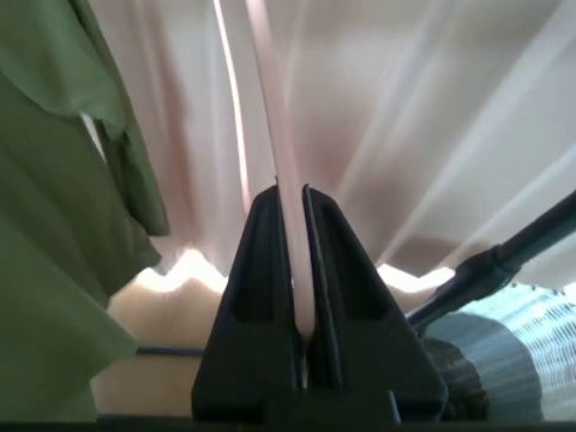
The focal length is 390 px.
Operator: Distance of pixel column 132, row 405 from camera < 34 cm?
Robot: no
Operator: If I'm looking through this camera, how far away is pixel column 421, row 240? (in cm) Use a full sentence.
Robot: The distance from the camera to pixel column 421, row 240 is 92.1 cm.
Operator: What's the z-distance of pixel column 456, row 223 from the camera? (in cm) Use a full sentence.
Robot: The camera's distance to pixel column 456, row 223 comes out to 86.6 cm.
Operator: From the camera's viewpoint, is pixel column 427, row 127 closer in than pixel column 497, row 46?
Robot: no
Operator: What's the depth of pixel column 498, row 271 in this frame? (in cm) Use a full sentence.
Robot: From the look of it, pixel column 498, row 271 is 30.4 cm from the camera.
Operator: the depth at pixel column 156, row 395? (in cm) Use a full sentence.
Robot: The distance between the lens and pixel column 156, row 395 is 83.3 cm.
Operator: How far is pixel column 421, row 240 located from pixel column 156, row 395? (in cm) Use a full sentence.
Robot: The Euclidean distance from pixel column 421, row 240 to pixel column 156, row 395 measures 69.2 cm.
